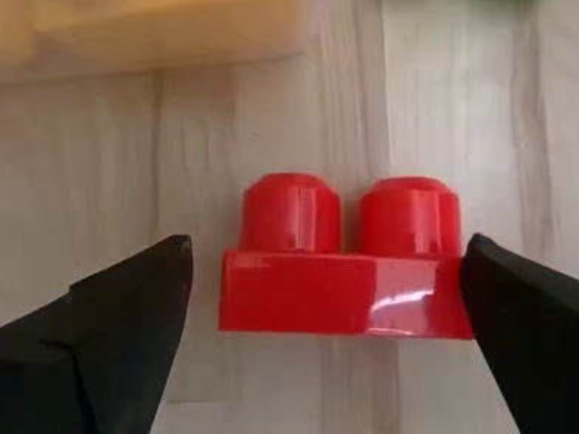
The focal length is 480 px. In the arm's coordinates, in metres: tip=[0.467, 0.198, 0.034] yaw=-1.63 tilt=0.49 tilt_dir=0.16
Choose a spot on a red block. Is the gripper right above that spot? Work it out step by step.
Red block: at (346, 259)
Going straight down, the gripper lands at: (331, 251)
Error right in the picture ≈ 0.003 m
Error up in the picture ≈ -0.003 m
Picture right, in the arm's axes = (cos(yaw), sin(yaw)) = (cos(-1.63), sin(-1.63)) = (-0.059, -0.998)
Picture up, in the arm's axes = (-sin(yaw), cos(yaw)) = (0.998, -0.059)
Move = error right × picture right + error up × picture up = 0.003 × (-0.059, -0.998) + (-0.003) × (0.998, -0.059) = (-0.003, -0.003) m
New position = tip + move = (0.467, 0.198) + (-0.003, -0.003) = (0.464, 0.195) m
Distance to move = √((-0.003)² + (-0.003)²) = 0.004 m
Lined up (within 0.02 m)? 0.004 < 0.02, so yes
